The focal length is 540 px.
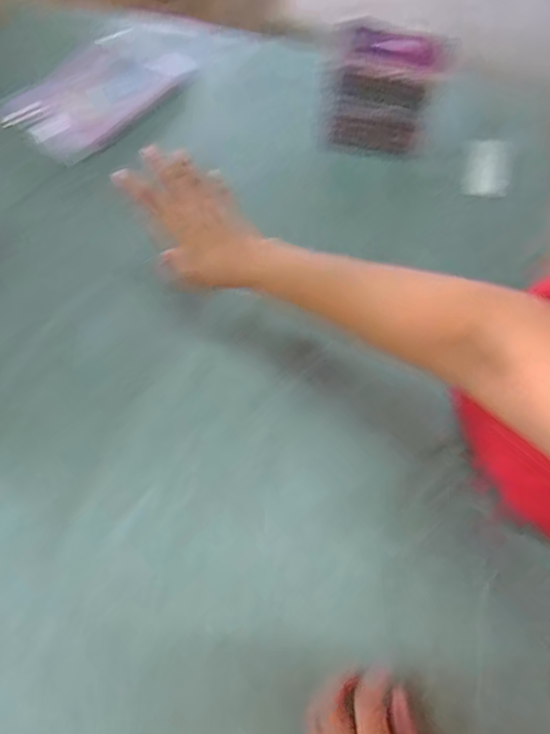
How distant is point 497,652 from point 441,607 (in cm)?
5.3

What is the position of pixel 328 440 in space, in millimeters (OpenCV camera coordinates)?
(49, 66, 487)

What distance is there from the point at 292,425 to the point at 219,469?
0.257 feet

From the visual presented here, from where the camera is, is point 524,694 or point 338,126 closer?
point 524,694

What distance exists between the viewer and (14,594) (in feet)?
1.473

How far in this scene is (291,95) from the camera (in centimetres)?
72.9

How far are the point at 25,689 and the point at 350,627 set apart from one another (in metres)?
0.258

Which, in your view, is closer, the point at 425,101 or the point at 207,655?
the point at 207,655

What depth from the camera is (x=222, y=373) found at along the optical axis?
20.67 inches

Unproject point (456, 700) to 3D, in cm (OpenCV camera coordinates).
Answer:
(14.3, 26.4, 42.7)

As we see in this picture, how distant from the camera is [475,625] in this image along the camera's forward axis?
44.7 centimetres

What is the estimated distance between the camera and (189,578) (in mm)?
456

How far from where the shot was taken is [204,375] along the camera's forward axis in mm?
530

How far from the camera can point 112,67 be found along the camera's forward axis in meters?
0.797

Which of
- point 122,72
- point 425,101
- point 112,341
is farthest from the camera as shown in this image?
point 122,72

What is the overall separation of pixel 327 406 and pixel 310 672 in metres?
0.218

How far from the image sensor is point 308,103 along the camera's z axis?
718mm

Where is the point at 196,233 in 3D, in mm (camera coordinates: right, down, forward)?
(-67, -115, 461)

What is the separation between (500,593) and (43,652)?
0.375 meters

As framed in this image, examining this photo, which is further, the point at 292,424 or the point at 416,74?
the point at 416,74

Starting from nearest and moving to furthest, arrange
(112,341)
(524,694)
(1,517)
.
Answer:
(524,694) < (1,517) < (112,341)

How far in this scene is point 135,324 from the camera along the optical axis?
1.905 ft

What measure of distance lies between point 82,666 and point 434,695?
0.914ft
